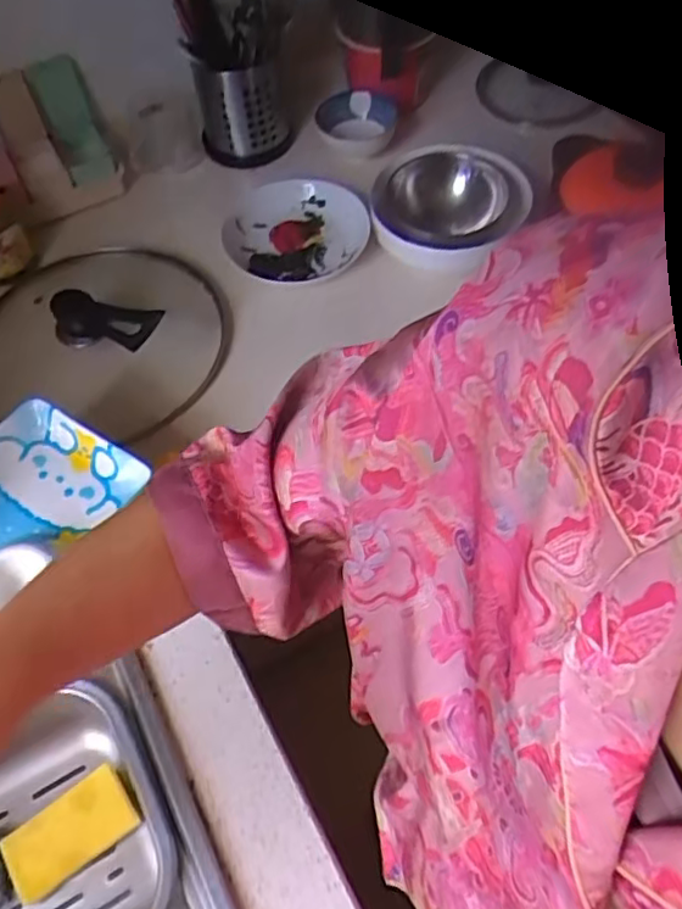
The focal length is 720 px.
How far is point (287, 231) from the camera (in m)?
0.910
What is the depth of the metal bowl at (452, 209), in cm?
87.2
